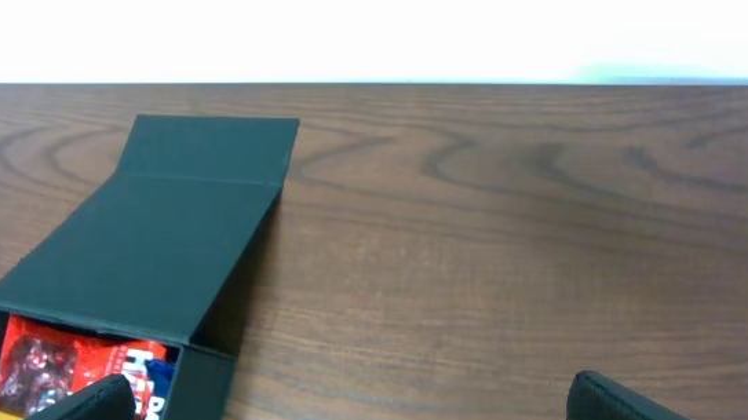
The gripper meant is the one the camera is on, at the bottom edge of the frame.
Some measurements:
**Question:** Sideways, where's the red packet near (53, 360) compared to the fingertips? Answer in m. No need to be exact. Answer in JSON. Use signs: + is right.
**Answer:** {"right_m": -0.24}

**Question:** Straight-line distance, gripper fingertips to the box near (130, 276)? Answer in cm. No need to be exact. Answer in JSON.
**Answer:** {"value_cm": 32}

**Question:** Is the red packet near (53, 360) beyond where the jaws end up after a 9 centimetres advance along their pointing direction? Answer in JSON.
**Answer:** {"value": true}

